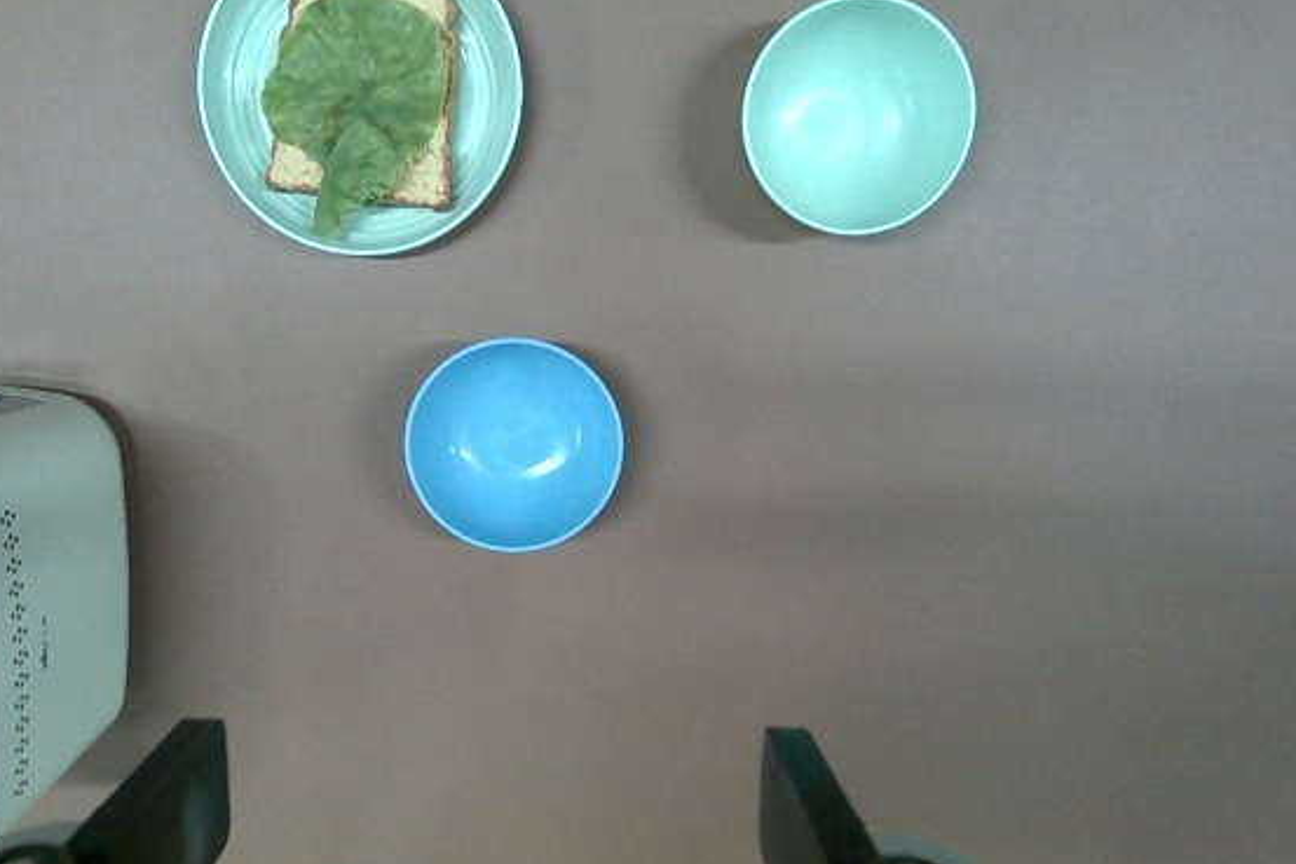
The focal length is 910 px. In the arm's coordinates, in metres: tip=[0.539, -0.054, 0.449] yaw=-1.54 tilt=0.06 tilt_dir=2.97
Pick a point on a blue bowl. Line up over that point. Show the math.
Blue bowl: at (512, 424)
Spot straight below the gripper: (546, 430)
Offset right in the picture: about -0.023 m
Offset up in the picture: about 0.005 m
Picture right, in the arm's axes = (cos(yaw), sin(yaw)) = (cos(-1.54), sin(-1.54)) = (0.031, -1.000)
Picture up, in the arm's axes = (-sin(yaw), cos(yaw)) = (1.000, 0.031)
Move = offset right * picture right + offset up * picture up = -0.023 * (0.031, -1.000) + 0.005 * (1.000, 0.031) = (0.004, 0.023) m
New position = tip + move = (0.539, -0.054) + (0.004, 0.023) = (0.543, -0.031) m
Length of the move = sqrt(0.004^2 + 0.023^2) = 0.023 m
Lined up before the move (within 0.02 m)? 0.023 >= 0.02, so no
